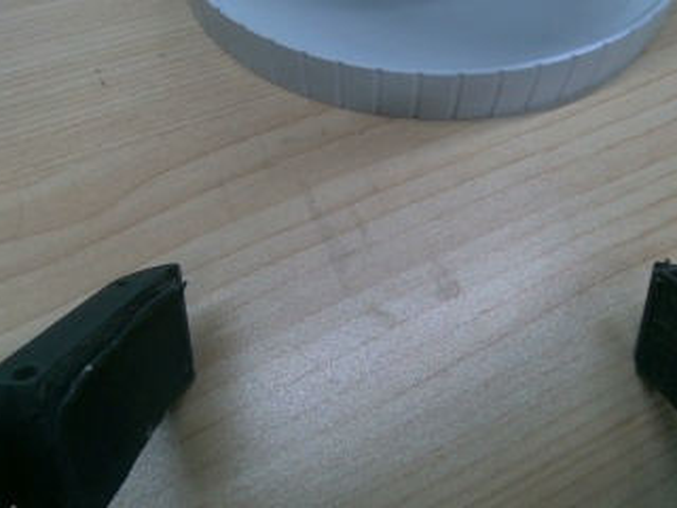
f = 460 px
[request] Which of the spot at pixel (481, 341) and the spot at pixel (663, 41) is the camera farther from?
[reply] The spot at pixel (663, 41)
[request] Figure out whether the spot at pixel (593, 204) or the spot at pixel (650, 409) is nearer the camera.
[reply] The spot at pixel (650, 409)
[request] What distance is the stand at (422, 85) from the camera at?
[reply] 0.120 m
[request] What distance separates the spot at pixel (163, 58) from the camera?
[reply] 0.145 m
